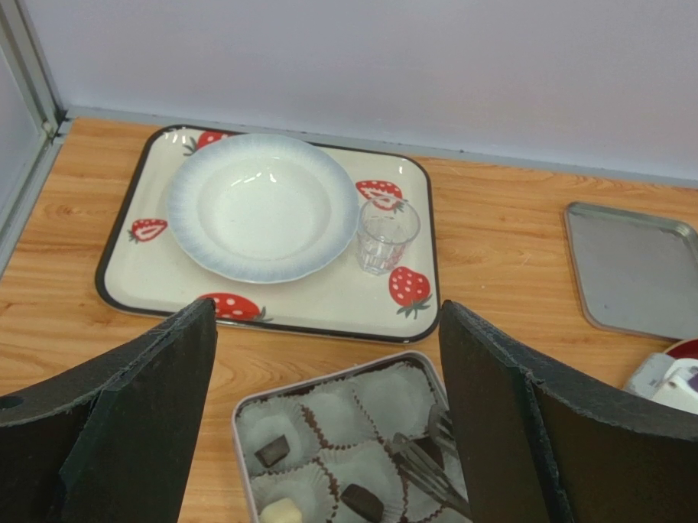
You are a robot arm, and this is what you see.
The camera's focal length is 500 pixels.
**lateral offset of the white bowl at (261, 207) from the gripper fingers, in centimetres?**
It comes to 8.0cm left.

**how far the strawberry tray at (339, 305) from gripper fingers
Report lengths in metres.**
0.380m in a straight line.

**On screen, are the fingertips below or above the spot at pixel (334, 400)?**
The fingertips appear above the spot at pixel (334, 400) in the image.

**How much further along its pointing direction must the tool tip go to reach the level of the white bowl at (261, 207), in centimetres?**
About 32.3cm along the axis.

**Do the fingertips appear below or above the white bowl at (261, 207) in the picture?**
The fingertips appear below the white bowl at (261, 207) in the picture.

